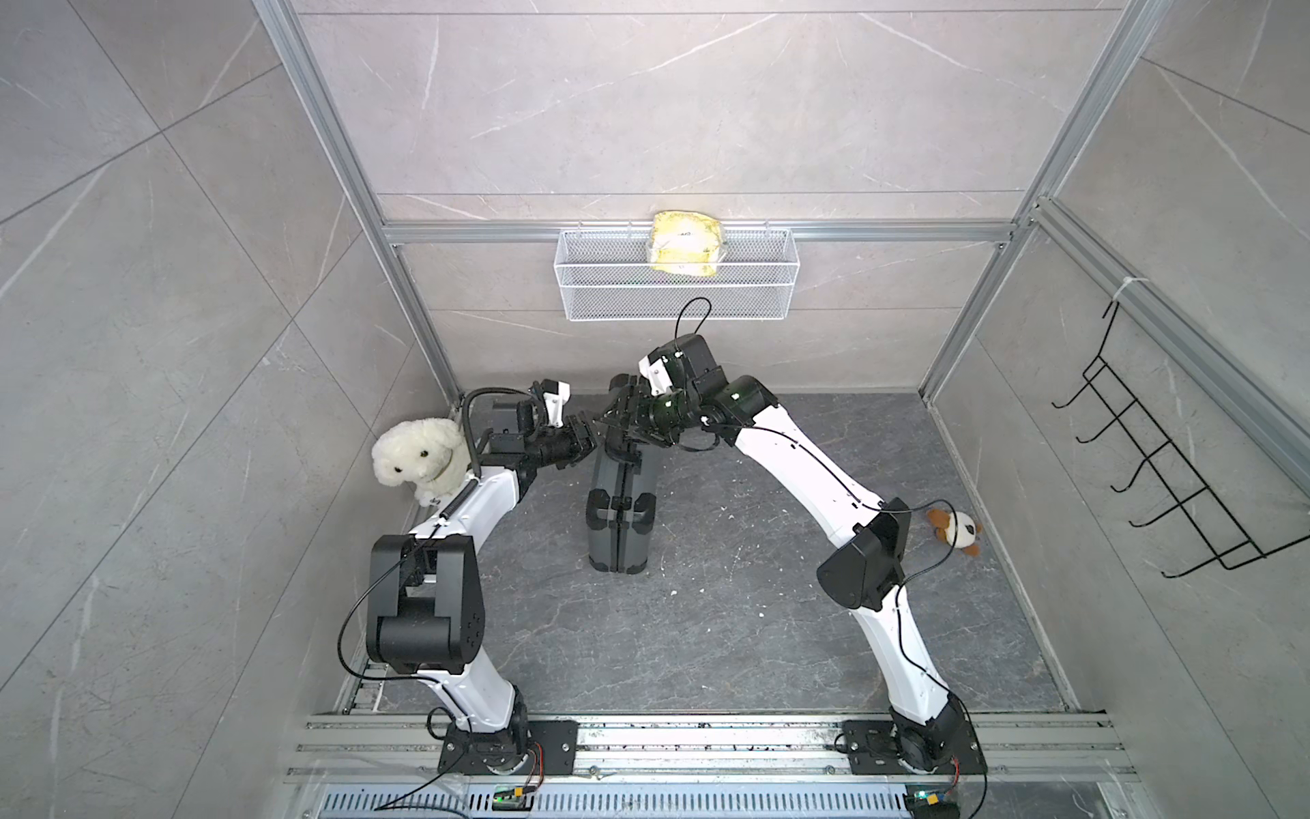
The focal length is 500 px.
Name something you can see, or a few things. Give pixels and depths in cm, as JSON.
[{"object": "white wire mesh basket", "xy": [598, 274], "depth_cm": 91.8}, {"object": "yellow cloth bundle", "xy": [683, 241], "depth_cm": 87.1}, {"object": "black wire hook rack", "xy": [1231, 547], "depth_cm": 59.2}, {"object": "aluminium base rail", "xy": [329, 749], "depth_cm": 76.6}]
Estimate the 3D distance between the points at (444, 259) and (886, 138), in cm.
84.2
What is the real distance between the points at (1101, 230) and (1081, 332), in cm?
15.8
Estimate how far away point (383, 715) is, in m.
0.797
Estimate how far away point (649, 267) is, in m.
0.916
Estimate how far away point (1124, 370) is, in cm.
75.2
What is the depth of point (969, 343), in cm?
112.5
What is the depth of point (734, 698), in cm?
80.0
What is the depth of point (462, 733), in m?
0.633
